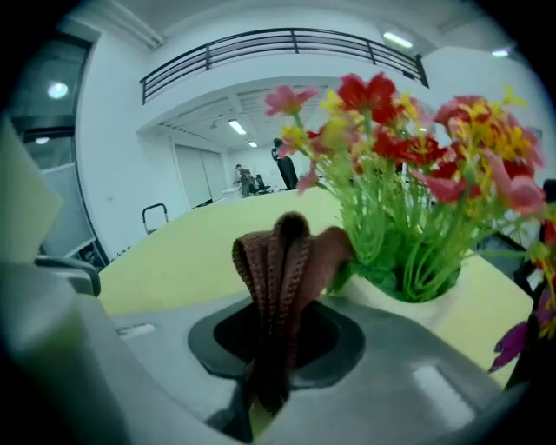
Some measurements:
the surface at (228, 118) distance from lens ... 2.84 metres
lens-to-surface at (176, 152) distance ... 2.82 metres
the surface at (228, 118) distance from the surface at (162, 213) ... 2.91 metres
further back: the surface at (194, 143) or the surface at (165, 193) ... The surface at (194, 143)
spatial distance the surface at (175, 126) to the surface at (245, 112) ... 1.84 metres
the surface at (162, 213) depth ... 2.24 metres
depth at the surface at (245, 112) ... 2.53 metres
